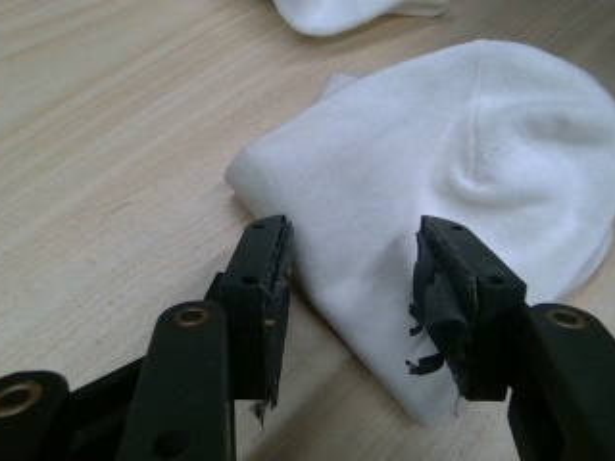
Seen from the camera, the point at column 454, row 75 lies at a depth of 10.5 centimetres.
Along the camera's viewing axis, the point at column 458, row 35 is 15.9 centimetres out.
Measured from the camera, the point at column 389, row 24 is 16.0 centimetres away.
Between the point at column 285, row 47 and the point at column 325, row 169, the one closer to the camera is the point at column 325, row 169.
